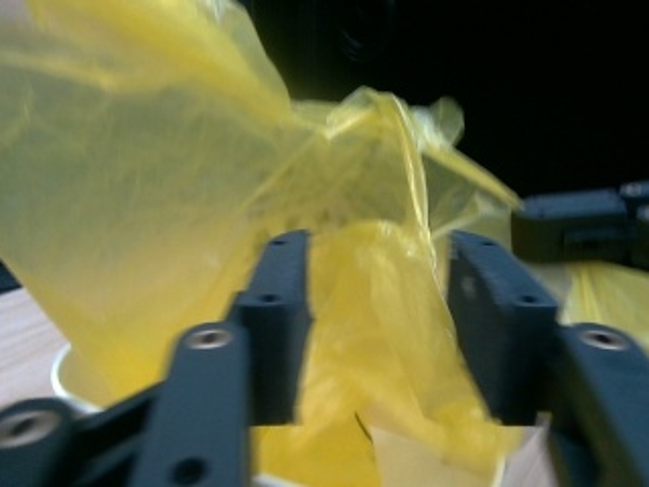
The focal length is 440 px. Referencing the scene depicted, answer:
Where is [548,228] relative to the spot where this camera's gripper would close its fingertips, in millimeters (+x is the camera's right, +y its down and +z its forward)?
(75, -14, 56)

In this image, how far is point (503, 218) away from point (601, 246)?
0.122ft

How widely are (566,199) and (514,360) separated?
125 mm

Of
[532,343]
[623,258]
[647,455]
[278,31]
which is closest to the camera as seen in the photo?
[647,455]

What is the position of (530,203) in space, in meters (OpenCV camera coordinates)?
(0.085, -0.016, 0.180)

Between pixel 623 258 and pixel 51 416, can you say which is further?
pixel 623 258

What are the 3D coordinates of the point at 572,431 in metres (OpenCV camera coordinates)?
(0.037, 0.028, 0.065)

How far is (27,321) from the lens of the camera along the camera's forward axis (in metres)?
0.417

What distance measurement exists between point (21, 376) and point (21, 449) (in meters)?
0.370

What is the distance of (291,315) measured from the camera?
80mm

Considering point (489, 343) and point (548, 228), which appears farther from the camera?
point (548, 228)

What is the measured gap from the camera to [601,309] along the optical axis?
0.587 ft

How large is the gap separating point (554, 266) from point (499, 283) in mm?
110

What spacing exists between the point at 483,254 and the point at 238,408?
6.3cm

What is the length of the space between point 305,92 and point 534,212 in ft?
4.686

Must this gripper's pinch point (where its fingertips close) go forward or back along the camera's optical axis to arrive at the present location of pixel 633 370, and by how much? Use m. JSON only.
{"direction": "back", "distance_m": 0.052}

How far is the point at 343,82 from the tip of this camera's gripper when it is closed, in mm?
1485

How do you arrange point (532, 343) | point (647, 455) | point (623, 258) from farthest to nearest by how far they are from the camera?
1. point (623, 258)
2. point (532, 343)
3. point (647, 455)

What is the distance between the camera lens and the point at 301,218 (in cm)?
15.0

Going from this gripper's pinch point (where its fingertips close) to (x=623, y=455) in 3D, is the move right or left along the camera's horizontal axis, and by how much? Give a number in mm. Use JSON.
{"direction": "right", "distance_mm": 21}

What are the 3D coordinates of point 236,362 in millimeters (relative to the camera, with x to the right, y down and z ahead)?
(-13, 17, 65)

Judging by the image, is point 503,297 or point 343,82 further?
point 343,82

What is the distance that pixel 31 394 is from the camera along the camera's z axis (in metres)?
0.336

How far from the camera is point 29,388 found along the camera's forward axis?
342 mm

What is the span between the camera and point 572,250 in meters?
0.169

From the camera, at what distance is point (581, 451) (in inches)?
2.47

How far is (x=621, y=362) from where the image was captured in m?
0.063
